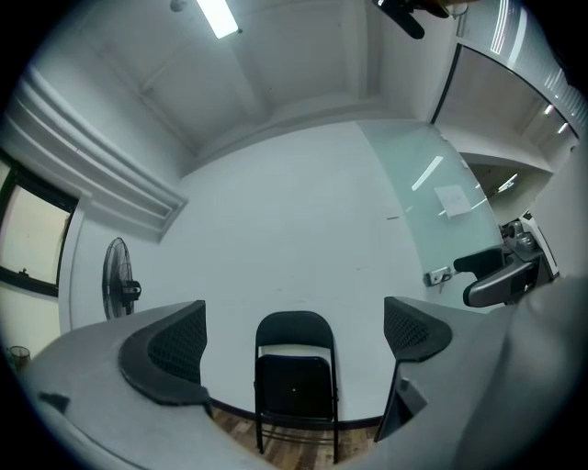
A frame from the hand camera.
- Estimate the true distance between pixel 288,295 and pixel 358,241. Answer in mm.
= 536
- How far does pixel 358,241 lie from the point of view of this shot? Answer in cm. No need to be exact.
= 79
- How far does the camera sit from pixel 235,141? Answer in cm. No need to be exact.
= 169
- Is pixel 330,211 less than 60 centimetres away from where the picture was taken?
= No.
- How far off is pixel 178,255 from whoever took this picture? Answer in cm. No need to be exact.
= 115
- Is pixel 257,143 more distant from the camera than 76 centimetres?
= Yes.
